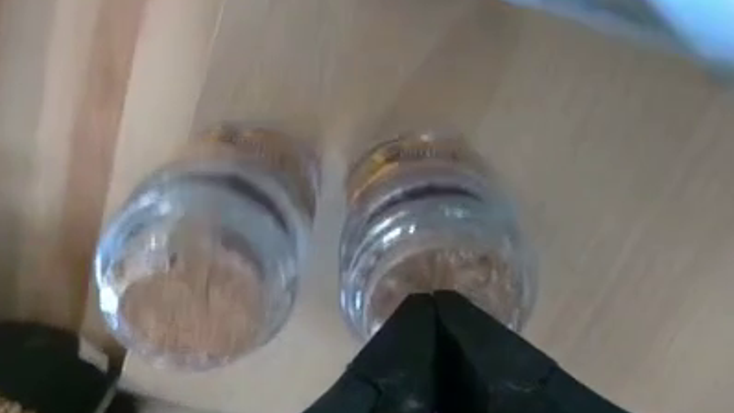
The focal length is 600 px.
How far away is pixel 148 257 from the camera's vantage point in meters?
0.10

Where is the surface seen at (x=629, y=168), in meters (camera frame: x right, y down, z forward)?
(0.071, -0.010, 0.160)

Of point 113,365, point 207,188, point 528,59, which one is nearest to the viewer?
point 207,188

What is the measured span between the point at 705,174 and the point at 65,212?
0.680ft

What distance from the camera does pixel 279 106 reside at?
155mm

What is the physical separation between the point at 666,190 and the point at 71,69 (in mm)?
186

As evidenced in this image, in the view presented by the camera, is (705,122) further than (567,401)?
Yes

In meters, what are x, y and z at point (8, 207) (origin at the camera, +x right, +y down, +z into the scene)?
(-0.129, 0.000, 0.214)

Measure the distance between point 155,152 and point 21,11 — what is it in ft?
0.19

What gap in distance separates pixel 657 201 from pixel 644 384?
0.06 meters

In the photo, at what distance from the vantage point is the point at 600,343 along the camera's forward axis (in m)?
0.18

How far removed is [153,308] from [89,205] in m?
0.12

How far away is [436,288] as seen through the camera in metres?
0.11

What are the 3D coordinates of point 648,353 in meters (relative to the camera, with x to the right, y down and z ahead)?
(0.087, 0.045, 0.182)

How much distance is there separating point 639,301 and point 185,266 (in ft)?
0.44

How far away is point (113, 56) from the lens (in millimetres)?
192

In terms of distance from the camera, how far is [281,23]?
14.7 cm

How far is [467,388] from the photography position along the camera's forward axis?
0.08m

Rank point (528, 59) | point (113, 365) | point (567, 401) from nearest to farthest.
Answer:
point (567, 401) → point (528, 59) → point (113, 365)

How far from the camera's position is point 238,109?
0.508ft

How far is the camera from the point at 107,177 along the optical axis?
0.679 feet

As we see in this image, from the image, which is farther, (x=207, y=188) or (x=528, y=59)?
(x=528, y=59)

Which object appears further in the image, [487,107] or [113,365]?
[113,365]
